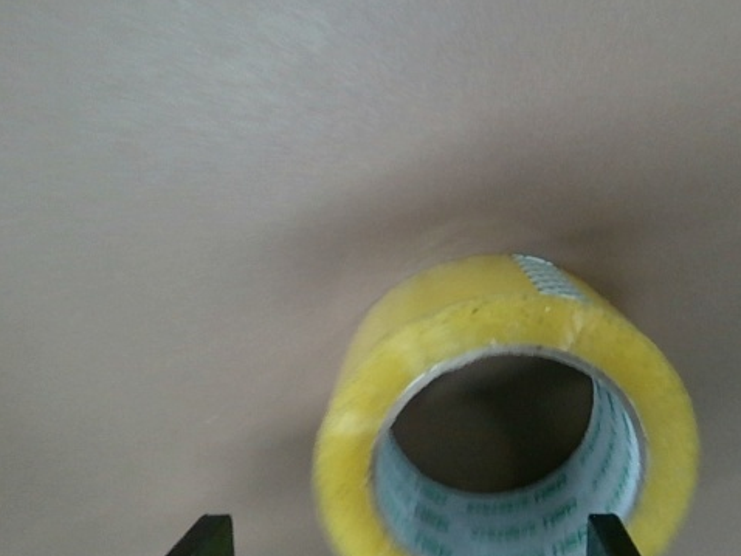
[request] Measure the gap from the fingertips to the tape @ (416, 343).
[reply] 5.4 cm
